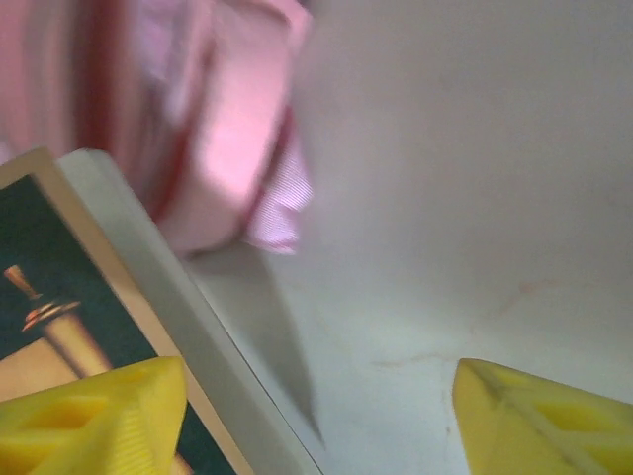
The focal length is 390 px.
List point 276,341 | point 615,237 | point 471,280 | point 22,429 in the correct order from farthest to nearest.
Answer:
point 276,341, point 471,280, point 615,237, point 22,429

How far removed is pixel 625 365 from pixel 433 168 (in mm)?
102

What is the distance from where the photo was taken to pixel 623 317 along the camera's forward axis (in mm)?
136

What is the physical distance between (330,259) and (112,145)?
131 mm

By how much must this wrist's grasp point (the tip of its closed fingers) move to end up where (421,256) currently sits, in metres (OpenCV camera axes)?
(0.048, -0.025, 0.085)

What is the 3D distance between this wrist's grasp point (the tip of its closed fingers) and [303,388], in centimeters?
14.5

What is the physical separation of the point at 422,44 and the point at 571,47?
5.7cm

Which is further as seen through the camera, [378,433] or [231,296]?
[231,296]

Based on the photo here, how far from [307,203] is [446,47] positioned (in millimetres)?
100

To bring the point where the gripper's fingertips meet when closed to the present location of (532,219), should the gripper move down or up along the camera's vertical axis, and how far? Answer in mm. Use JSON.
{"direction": "up", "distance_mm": 41}

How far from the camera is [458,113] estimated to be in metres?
0.163

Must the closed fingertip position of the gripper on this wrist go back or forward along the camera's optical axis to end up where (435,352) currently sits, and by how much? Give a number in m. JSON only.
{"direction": "forward", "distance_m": 0.085}

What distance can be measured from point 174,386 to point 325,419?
153 millimetres

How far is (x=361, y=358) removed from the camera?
0.203 m

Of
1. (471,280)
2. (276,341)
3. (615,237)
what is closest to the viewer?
(615,237)

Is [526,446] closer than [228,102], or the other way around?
[526,446]

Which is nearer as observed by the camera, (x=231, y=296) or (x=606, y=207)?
(x=606, y=207)

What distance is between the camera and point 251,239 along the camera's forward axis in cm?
24.3

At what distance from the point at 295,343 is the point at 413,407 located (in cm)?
7.5

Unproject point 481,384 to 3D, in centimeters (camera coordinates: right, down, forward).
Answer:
(3.4, 3.0, 7.9)

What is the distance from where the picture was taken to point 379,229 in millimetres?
190

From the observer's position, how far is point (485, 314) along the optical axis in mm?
164

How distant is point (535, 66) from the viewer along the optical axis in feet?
0.476

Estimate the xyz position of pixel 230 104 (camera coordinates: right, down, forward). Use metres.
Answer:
(-0.041, -0.065, 0.189)

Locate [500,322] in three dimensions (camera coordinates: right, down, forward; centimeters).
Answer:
(7.7, 3.5, 16.0)

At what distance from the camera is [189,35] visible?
0.178 meters

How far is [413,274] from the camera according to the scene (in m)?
0.182
